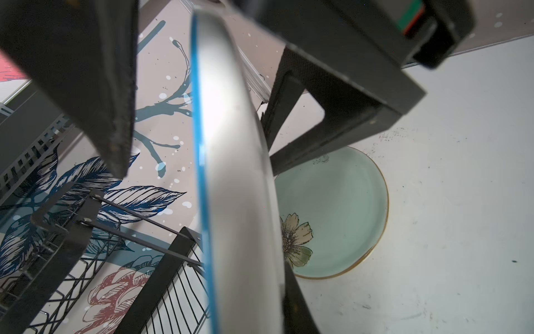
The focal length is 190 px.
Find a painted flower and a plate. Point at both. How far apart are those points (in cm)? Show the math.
Painted flower: pixel (297, 234), depth ≈ 29.1 cm
Plate: pixel (336, 197), depth ≈ 28.7 cm
Offset across the image ≈ 8.0 cm
Depth offset = 29.1 - 28.7 = 0.4 cm
Distance = √(offset across the image² + depth offset²) = √(8.0² + 0.4²) = 8.0 cm
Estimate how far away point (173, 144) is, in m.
0.56
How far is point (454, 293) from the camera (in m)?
0.17
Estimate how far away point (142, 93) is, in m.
0.50
